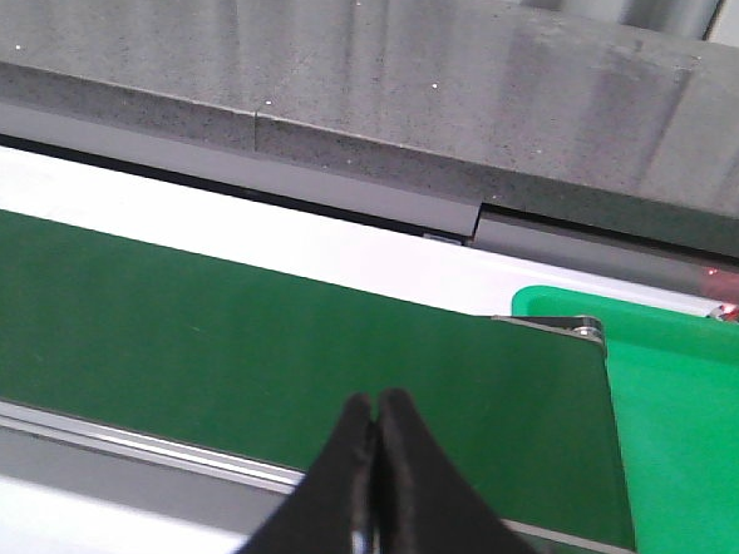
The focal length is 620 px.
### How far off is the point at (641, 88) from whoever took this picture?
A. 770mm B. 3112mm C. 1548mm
A

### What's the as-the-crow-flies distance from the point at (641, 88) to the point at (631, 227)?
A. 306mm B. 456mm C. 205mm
A

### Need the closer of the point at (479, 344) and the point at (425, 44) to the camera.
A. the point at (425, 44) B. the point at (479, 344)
B

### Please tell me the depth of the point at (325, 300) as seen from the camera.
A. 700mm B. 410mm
B

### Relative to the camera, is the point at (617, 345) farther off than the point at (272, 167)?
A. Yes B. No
B

